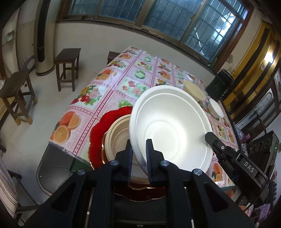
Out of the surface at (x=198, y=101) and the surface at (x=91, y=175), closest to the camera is the surface at (x=91, y=175).
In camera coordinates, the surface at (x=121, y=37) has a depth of 111.6 centimetres.
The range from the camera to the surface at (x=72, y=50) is 95.3 centimetres.
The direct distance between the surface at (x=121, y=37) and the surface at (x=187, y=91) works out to 120.1 centimetres.
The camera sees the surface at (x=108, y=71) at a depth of 37.9 centimetres.
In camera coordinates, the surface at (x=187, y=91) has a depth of 45.9 centimetres.
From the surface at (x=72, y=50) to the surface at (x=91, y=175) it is 146.0 centimetres.
